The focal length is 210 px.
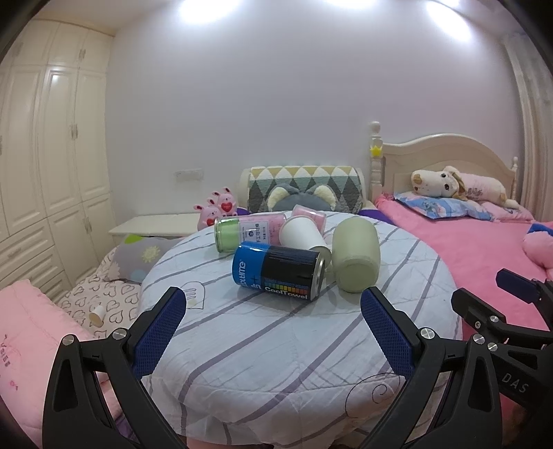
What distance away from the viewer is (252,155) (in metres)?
1.343

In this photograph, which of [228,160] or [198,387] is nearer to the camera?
[198,387]

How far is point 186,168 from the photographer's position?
4.714 ft

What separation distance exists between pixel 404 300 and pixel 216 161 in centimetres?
140.0

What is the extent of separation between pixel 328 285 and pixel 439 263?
223mm

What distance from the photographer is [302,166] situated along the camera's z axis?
125.8 cm

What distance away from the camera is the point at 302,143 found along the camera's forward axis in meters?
1.268

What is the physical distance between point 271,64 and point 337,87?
45.2 centimetres

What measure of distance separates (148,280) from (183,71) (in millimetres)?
1553

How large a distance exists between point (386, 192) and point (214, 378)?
1411mm

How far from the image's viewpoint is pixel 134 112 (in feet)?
4.290

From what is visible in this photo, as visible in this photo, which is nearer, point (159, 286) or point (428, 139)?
point (159, 286)

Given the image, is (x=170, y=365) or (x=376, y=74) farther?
(x=376, y=74)

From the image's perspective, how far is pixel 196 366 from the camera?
16.5 centimetres

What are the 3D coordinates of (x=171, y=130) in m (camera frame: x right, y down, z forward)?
(-0.744, -0.714, 1.339)

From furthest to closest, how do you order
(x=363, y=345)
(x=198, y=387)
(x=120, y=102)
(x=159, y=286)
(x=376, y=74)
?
(x=120, y=102) → (x=376, y=74) → (x=159, y=286) → (x=363, y=345) → (x=198, y=387)

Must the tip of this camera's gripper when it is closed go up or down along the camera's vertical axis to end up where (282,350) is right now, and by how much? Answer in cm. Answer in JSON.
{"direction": "down", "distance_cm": 8.7}

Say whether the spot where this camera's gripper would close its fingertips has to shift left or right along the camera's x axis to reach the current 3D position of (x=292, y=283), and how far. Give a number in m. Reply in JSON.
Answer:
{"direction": "right", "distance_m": 0.024}

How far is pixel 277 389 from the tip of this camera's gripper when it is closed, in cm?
10.6

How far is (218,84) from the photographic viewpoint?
1.179 metres

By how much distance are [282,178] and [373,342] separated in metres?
1.103

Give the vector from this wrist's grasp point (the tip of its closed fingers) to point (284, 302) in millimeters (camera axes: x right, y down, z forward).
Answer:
(16, 60, 127)

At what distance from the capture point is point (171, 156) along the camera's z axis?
1417mm

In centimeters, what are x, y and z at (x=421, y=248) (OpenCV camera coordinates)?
(29.9, 4.3, 34.8)

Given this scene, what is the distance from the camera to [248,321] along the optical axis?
0.226 m

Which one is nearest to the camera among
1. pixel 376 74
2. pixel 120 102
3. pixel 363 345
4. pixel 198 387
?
pixel 198 387

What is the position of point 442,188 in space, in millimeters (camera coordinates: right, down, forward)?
(1022, -228, 964)
